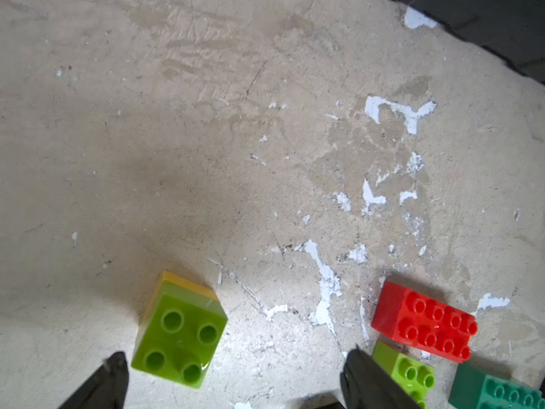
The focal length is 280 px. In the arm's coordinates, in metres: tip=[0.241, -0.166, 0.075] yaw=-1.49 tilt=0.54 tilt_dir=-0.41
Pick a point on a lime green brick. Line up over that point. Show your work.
Lime green brick: pixel (413, 374)
Where the gripper would land: (226, 335)
Error right in the picture ≈ 0.122 m
Error up in the picture ≈ -0.044 m
Picture right, in the arm's axes = (cos(yaw), sin(yaw)) = (cos(-1.49), sin(-1.49)) = (0.081, -0.997)
Picture up, in the arm's axes = (-sin(yaw), cos(yaw)) = (0.997, 0.081)
Move = error right · picture right + error up · picture up = 0.122 · (0.081, -0.997) + (-0.044) · (0.997, 0.081) = (-0.034, -0.125) m
Goal = tip + move = (0.241, -0.166) + (-0.034, -0.125) = (0.207, -0.291) m
Length of the move = √((-0.034)² + (-0.125)²) = 0.130 m
Lined up to begin with (within 0.02 m)? 0.130 ≥ 0.02, so no
